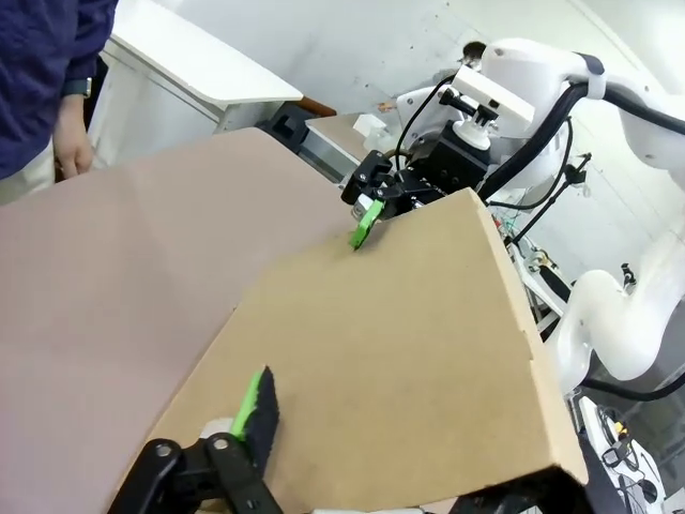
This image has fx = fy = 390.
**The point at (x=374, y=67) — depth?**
2.78m

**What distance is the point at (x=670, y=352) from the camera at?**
2.28m

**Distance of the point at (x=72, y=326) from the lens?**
0.26m

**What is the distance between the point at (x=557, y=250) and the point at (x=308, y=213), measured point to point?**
3.08m

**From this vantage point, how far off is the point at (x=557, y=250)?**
3.04m

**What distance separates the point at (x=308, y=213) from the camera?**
0.64m

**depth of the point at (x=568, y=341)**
0.61m

